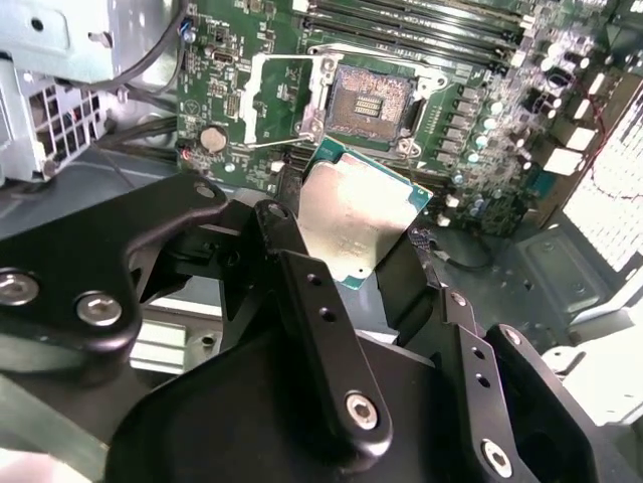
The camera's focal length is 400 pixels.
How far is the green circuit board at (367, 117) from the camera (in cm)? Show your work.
Physical size ≈ 28.5 cm
Opposite edges: (179, 117), (549, 117)
Size in the image = 549 - 179 = 370 px
Depth = focal length · physical size / size in the image = 400 · 28.5 / 370 = 30.8 cm
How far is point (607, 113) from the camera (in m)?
0.28
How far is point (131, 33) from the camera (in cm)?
28.7
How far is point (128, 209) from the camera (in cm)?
8.7
